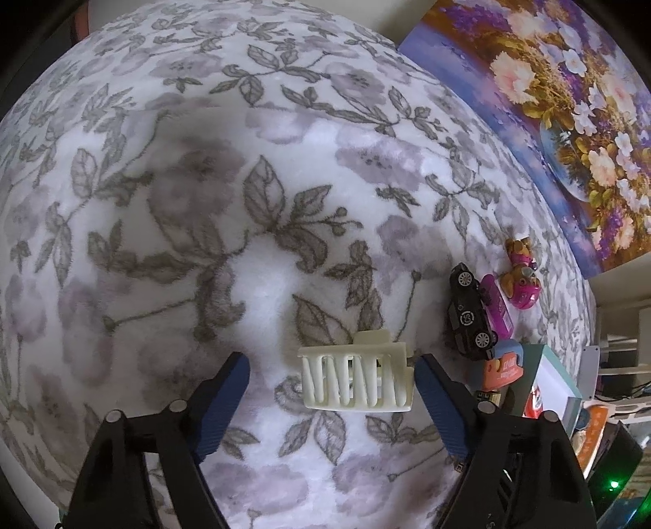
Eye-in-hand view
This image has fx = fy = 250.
(1) Going by depth from the camera, is pixel [457, 366] the nearer one relative to pixel [265, 158]?
Solution: no
(2) Can you tell me which is farther away, pixel [410, 126] or pixel [448, 474]?
Solution: pixel [410, 126]
(3) Say the depth of pixel [210, 130]. In centimeters, please.
Solution: 12.9 cm
(4) Let me know the depth of pixel [151, 169]. In centimeters, please.
Solution: 11.4 cm
(5) What's the z-distance of pixel [311, 484] from the camera? In centimeters, please.
Solution: 12.0 cm
